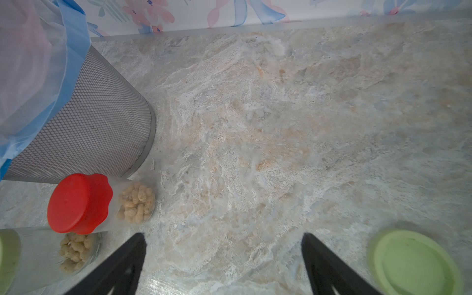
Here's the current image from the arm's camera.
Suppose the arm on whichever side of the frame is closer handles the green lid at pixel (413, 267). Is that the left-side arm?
no
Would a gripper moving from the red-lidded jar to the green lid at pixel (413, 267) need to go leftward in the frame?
no
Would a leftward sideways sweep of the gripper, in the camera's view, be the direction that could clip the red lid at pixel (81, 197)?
yes
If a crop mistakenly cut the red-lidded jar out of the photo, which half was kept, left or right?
right
